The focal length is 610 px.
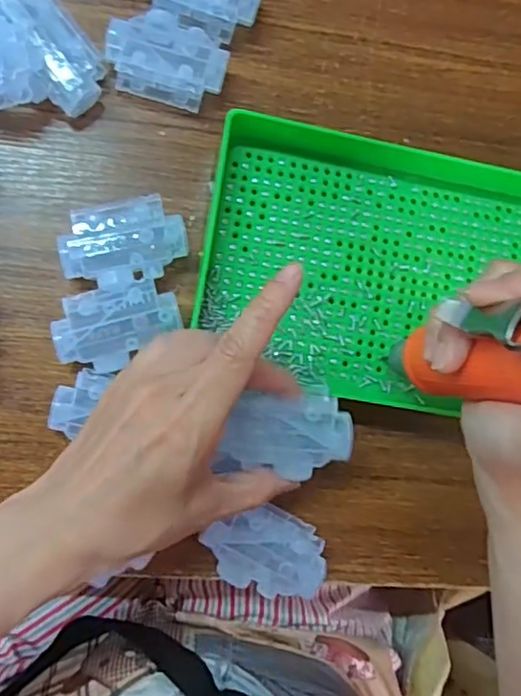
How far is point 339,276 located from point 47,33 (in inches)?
8.41

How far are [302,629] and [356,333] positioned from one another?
232mm

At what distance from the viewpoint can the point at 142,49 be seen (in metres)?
0.33

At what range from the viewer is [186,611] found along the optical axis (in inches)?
17.82

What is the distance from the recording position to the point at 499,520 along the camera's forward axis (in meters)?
0.28

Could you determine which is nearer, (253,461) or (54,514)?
(54,514)

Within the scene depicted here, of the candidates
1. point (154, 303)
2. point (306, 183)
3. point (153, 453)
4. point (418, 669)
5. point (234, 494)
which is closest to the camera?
point (153, 453)

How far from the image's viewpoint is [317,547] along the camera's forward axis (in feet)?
1.13

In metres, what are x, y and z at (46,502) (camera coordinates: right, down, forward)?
(-0.095, 0.068, 0.264)

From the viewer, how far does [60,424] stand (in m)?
0.32

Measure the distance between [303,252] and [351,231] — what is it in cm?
3.2

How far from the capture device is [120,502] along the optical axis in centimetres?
25.8

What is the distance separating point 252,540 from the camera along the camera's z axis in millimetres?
337

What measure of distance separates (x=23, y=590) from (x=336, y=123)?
0.31 m

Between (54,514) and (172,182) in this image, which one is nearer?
(54,514)

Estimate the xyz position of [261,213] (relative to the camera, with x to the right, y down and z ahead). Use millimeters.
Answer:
(-1, -80, 357)

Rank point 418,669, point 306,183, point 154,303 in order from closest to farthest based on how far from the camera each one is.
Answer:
point 154,303 → point 306,183 → point 418,669

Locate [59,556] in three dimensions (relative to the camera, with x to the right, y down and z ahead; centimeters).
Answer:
(-8.6, 8.8, 25.5)

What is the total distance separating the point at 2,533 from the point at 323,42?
336mm

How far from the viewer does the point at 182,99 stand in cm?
35.3

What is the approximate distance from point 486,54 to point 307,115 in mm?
131

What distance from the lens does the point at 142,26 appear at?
0.33 m
